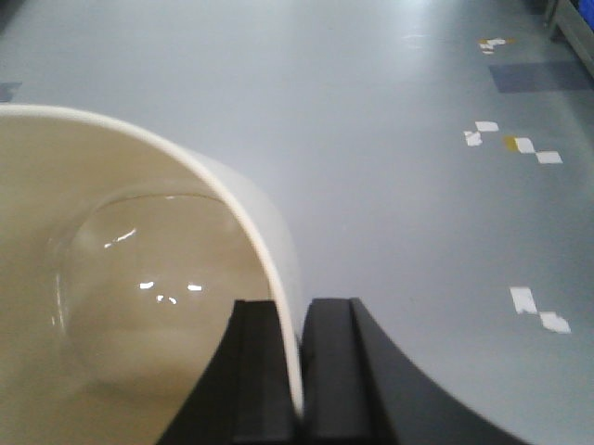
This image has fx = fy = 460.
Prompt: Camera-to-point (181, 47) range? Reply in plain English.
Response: Around 1.99 m.

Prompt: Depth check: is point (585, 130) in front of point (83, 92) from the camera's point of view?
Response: yes

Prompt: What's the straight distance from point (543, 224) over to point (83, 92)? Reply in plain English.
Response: It comes to 1.73 m.

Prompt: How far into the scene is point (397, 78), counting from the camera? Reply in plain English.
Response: Around 1.76 m.

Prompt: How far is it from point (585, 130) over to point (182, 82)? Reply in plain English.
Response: Around 1.47 m, point to point.

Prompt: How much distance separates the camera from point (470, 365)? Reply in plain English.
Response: 1.07 m from the camera.

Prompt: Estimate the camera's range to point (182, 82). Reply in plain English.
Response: About 1.84 m from the camera.

